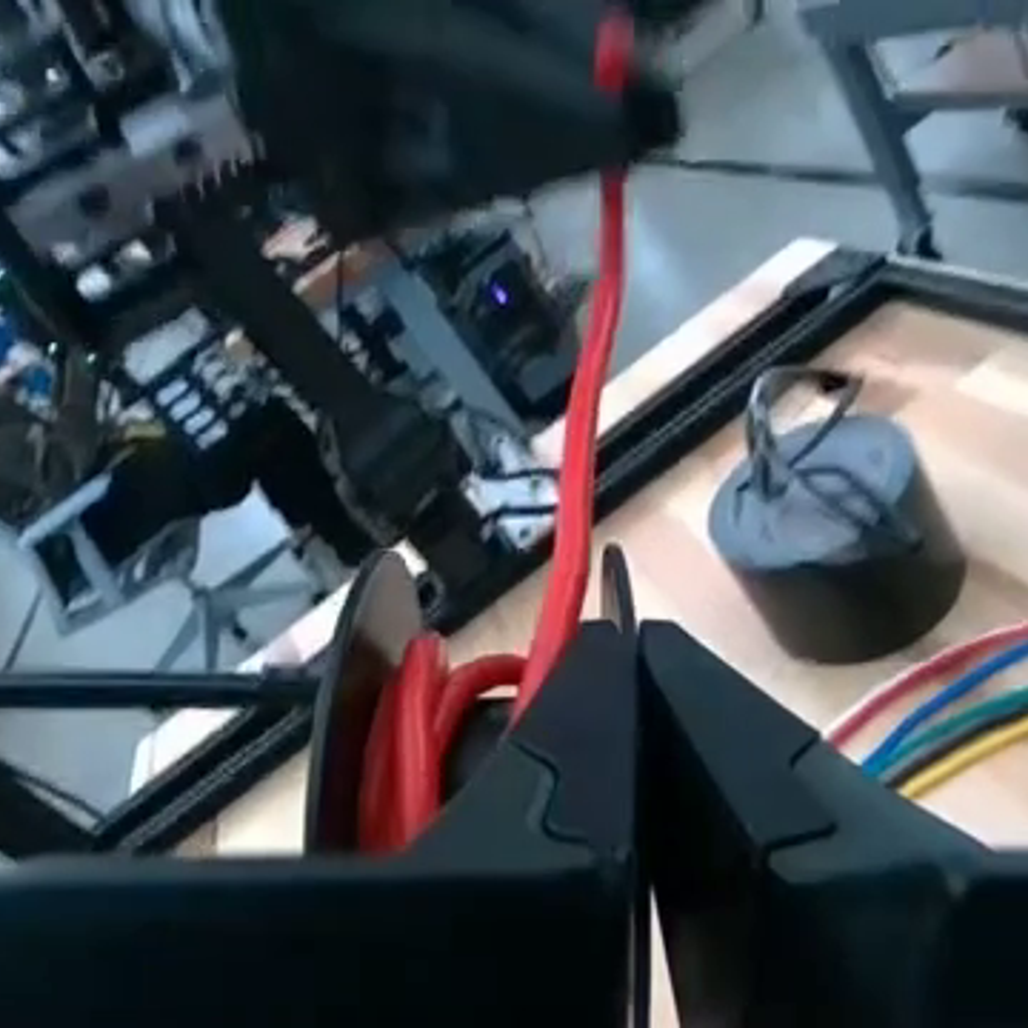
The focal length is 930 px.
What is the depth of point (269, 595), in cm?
271.1
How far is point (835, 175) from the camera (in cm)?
298.8
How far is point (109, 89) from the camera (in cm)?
16.9
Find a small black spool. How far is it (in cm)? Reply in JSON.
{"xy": [832, 532], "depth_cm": 41.3}
